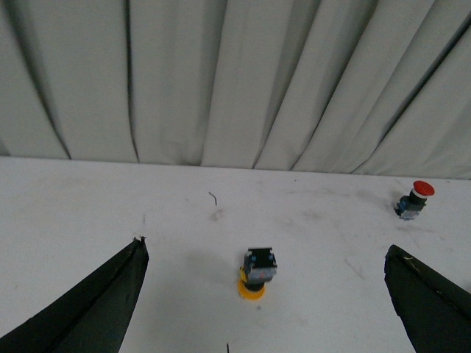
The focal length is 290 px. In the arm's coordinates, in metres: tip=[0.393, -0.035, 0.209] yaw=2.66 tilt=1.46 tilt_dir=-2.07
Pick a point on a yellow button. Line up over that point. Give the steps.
Yellow button: pixel (257, 274)
Going straight down, the gripper lands: below the image
Error right in the image ≈ 0.055 m
Error up in the image ≈ 0.151 m
Image right, in the arm's axes = (cos(yaw), sin(yaw)) = (cos(2.66), sin(2.66)) = (-0.886, 0.463)
Image up, in the arm's axes = (-sin(yaw), cos(yaw)) = (-0.463, -0.886)
Move = error right × image right + error up × image up = 0.055 × (-0.886, 0.463) + 0.151 × (-0.463, -0.886) = (-0.119, -0.108) m
Target = tip + move = (0.393, -0.035) + (-0.119, -0.108) = (0.274, -0.143) m
Length of the move = √((-0.119)² + (-0.108)²) = 0.161 m
Lined up before the move (within 0.02 m)? 0.161 ≥ 0.02, so no
